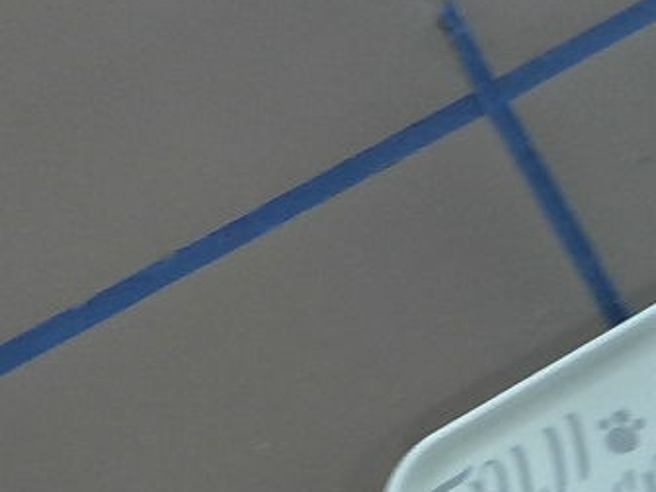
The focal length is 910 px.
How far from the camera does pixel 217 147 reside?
34.0cm

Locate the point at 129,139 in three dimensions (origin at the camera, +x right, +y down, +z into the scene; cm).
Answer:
(-7.2, -3.9, 33.9)

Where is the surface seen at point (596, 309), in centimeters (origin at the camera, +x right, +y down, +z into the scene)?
(10.0, 2.4, 33.5)

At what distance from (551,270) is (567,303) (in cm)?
1.4

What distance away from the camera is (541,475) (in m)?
0.318

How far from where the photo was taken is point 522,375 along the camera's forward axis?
328 millimetres

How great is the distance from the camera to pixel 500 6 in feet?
1.172

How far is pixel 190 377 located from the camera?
0.323 metres

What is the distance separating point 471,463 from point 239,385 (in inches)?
3.44

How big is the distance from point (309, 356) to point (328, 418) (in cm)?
2.3

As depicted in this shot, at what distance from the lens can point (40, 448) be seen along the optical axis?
0.315 metres

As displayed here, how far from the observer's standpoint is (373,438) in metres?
0.321

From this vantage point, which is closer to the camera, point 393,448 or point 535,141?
point 393,448

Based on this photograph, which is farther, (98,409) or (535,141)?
(535,141)

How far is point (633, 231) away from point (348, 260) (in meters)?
0.110

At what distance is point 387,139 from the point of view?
344 mm

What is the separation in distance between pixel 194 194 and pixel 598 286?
154 mm

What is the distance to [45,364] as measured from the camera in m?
0.321

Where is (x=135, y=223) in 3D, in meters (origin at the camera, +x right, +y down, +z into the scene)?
(-0.069, -0.008, 0.333)
